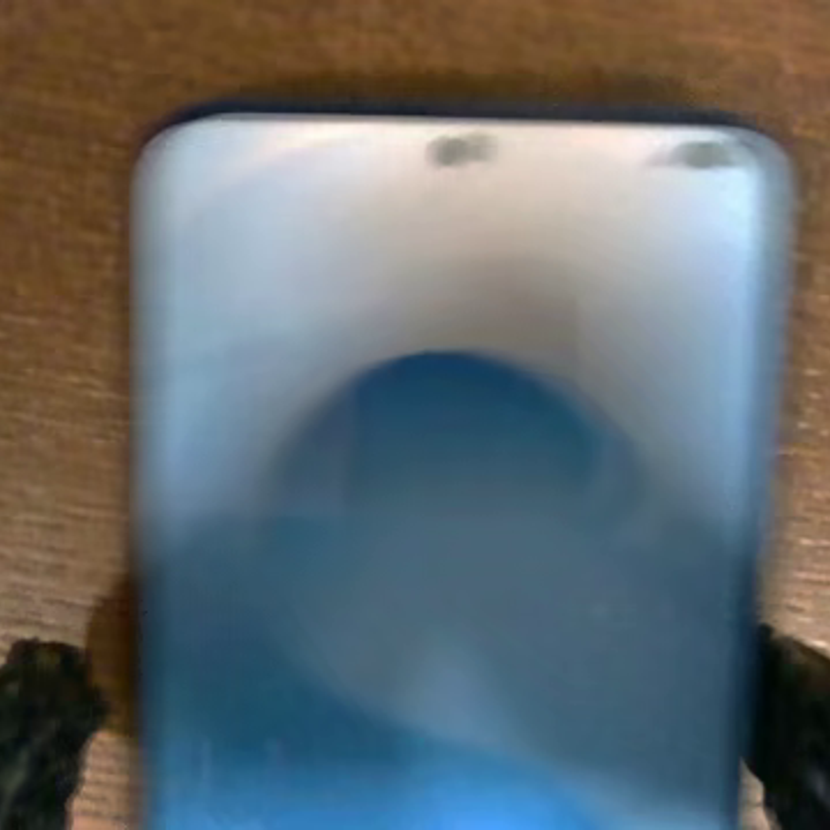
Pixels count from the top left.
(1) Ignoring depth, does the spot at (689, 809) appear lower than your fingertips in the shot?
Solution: yes
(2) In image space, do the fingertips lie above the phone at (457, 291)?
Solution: no
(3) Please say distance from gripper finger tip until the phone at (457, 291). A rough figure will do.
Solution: 5cm
